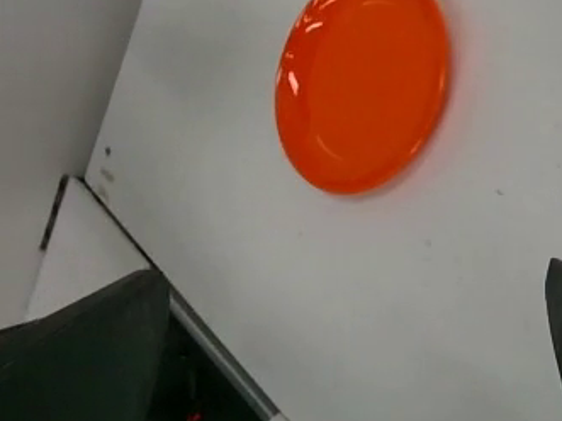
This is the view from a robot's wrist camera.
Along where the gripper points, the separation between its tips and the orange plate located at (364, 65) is 0.270 m.
